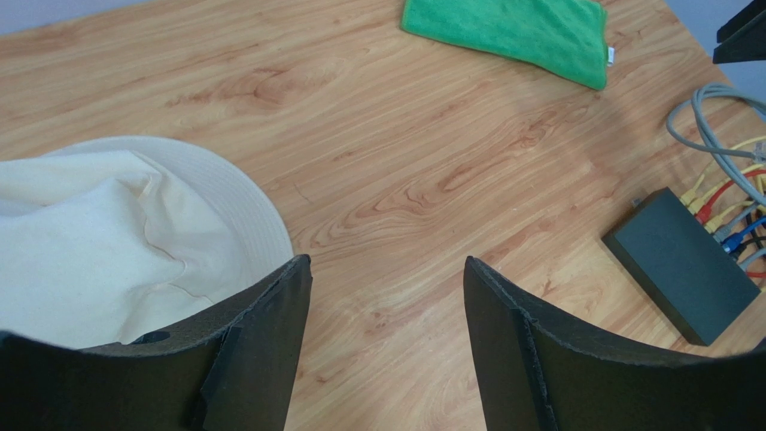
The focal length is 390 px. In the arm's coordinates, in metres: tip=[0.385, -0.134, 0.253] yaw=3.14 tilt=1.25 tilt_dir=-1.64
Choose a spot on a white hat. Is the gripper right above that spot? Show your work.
White hat: at (99, 267)
Going straight down, the gripper lands at: (337, 327)
Gap right in the picture ≈ -0.145 m
Gap up in the picture ≈ 0.014 m
Picture right, in the arm's axes = (cos(yaw), sin(yaw)) = (cos(3.14), sin(3.14)) = (-1.000, 0.002)
Picture up, in the arm's axes = (-sin(yaw), cos(yaw)) = (-0.002, -1.000)
Move = gap right × picture right + gap up × picture up = -0.145 × (-1.000, 0.002) + 0.014 × (-0.002, -1.000) = (0.145, -0.014) m
New position = tip + move = (0.385, -0.134) + (0.145, -0.014) = (0.530, -0.148) m
Distance to move = √(0.145² + (-0.014)²) = 0.146 m
Lined up (within 0.02 m)? 0.146 ≥ 0.02, so no
